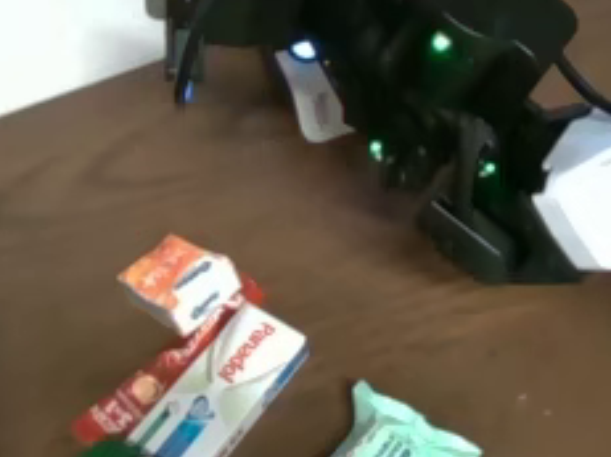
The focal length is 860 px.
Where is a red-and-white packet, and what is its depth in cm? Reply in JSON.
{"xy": [112, 416], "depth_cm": 54.2}
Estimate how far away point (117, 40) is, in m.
0.707
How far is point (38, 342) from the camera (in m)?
0.591
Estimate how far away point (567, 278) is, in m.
0.400
